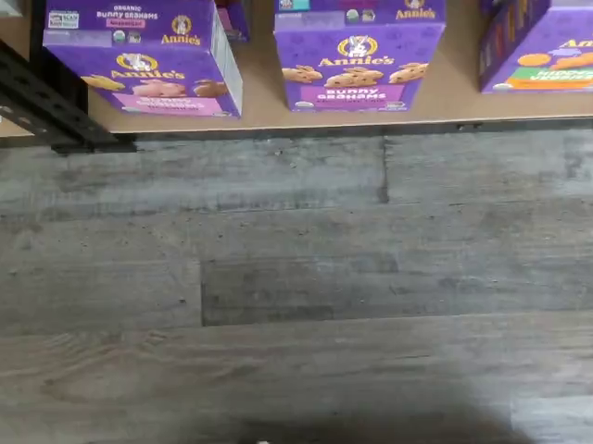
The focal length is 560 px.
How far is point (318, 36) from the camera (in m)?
0.463
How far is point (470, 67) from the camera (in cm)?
64.8
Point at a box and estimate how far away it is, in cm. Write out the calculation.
Pixel: (355, 55)
Edges: (279, 55), (433, 55)
Size in the image = 433 - 279 = 154 px
Real size: about 13.7 cm
Depth = focal length * real size / size in the image = 560 * 13.7 / 154 = 49.8 cm
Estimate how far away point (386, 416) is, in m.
0.670
